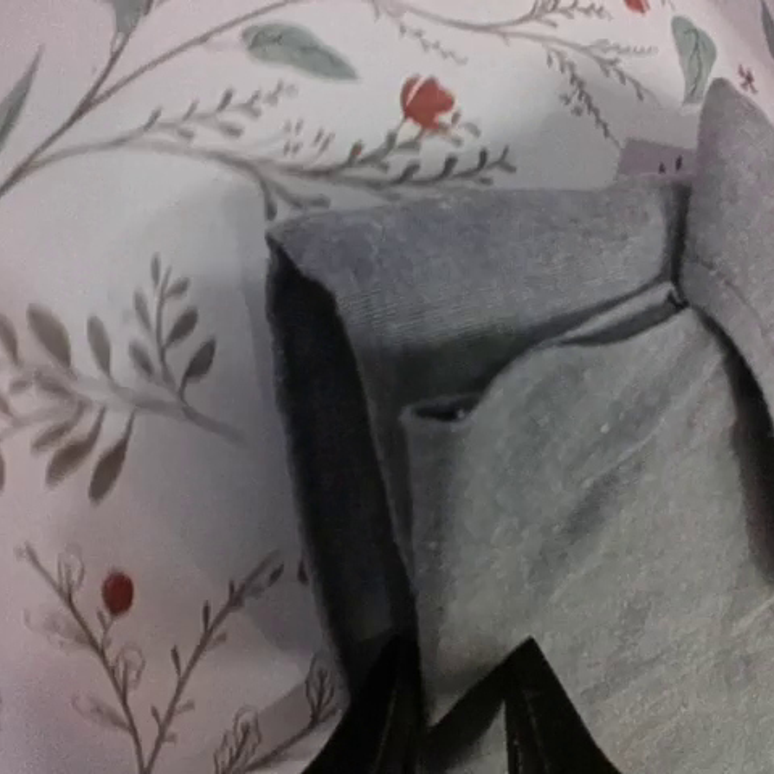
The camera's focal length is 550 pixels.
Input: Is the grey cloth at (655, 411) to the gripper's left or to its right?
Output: Right
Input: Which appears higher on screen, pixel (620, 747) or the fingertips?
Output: The fingertips
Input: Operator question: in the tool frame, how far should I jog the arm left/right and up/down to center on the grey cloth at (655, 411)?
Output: Right: 0.038 m, up: 0.037 m
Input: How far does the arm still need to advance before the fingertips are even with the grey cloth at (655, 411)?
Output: 0.028 m
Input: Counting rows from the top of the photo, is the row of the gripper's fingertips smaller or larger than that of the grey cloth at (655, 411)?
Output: Larger
